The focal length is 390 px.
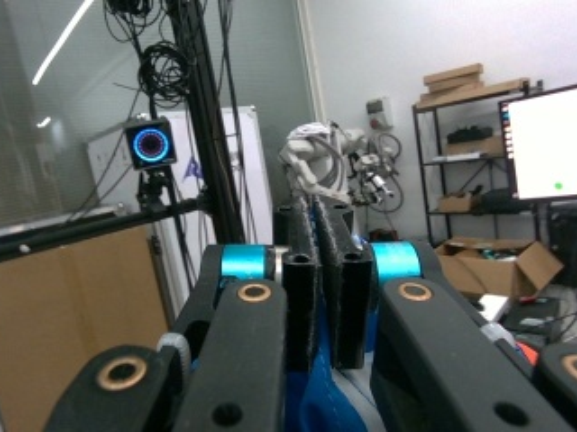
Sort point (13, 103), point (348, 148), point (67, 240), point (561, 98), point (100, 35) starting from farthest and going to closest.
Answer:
1. point (348, 148)
2. point (100, 35)
3. point (13, 103)
4. point (561, 98)
5. point (67, 240)

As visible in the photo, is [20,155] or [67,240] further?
[20,155]

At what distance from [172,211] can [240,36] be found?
249.1 centimetres

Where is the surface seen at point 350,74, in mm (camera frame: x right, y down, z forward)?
(556, -1277, 3560)

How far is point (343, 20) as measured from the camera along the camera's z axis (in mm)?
3495

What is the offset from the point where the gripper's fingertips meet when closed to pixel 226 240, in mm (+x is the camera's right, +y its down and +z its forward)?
(-224, 79, 1266)

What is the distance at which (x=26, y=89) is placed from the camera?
2.308m

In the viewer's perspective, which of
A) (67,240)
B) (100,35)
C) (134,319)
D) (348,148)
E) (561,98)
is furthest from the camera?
(348,148)

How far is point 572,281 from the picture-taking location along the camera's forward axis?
243.8cm

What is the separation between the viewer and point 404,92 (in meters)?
3.267

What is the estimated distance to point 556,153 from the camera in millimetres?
1331

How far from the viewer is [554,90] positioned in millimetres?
1298

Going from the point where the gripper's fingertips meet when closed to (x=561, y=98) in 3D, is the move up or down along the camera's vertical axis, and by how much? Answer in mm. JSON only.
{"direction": "up", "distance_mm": 384}

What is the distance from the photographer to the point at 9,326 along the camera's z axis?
5.133 feet

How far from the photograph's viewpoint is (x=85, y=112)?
254.2cm

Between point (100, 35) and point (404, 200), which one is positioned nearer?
point (100, 35)

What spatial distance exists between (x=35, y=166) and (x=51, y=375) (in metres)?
1.330

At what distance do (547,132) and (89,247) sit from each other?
1.878 metres

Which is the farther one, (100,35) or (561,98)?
(100,35)

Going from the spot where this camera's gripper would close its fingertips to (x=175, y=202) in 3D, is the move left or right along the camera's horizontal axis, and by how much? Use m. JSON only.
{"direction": "left", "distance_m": 0.374}

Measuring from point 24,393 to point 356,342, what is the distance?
6.705ft

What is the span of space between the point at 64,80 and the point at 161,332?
5.699ft

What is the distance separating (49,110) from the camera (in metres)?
2.398

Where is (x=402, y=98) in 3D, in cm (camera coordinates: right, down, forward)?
(94.1, -97.7, 328.3)

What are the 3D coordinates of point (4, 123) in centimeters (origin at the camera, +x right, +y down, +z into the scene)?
(-169.6, -55.5, 224.1)

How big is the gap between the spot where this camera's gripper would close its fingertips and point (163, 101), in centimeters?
122.7

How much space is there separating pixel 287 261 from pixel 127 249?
197.6cm
